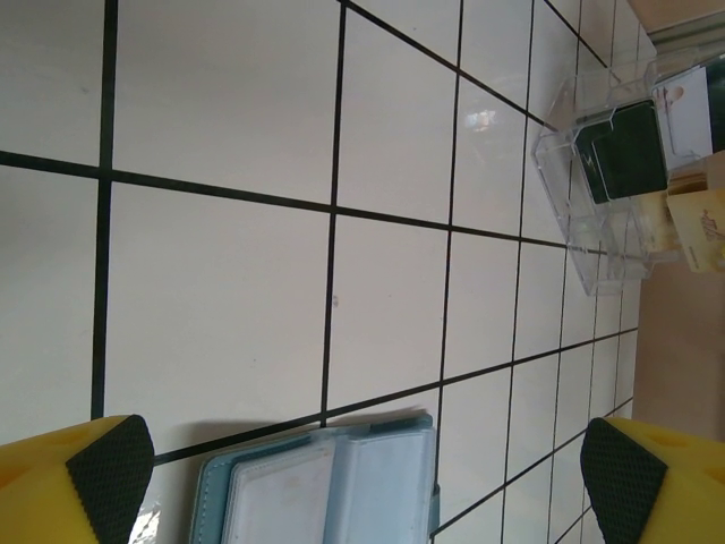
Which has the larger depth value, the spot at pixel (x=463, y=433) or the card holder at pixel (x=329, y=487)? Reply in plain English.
Given the spot at pixel (x=463, y=433) and the card holder at pixel (x=329, y=487), the farther one from the lens is the spot at pixel (x=463, y=433).
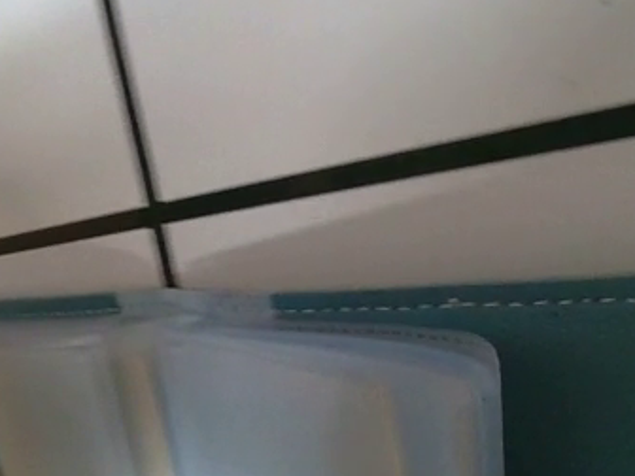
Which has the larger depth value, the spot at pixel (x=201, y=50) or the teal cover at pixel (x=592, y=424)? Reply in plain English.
Given the spot at pixel (x=201, y=50) and the teal cover at pixel (x=592, y=424), the farther one from the lens is the spot at pixel (x=201, y=50).
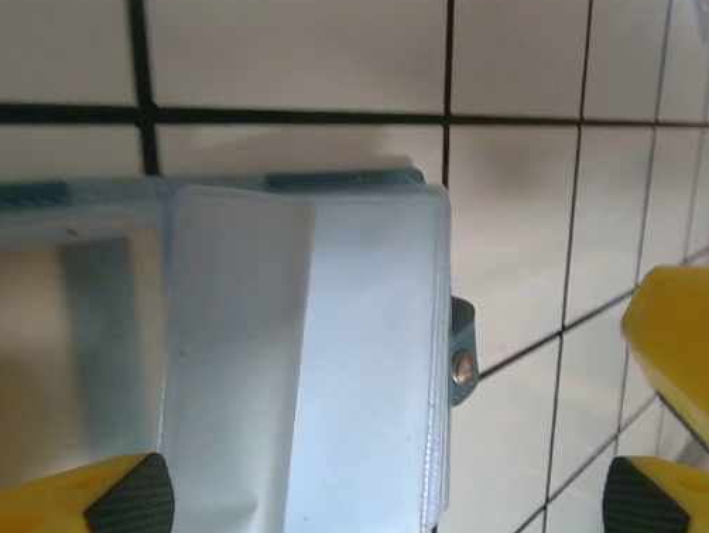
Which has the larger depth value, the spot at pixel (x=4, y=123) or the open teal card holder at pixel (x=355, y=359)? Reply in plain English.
Given the spot at pixel (x=4, y=123) and the open teal card holder at pixel (x=355, y=359), the farther one from the lens is the open teal card holder at pixel (x=355, y=359).
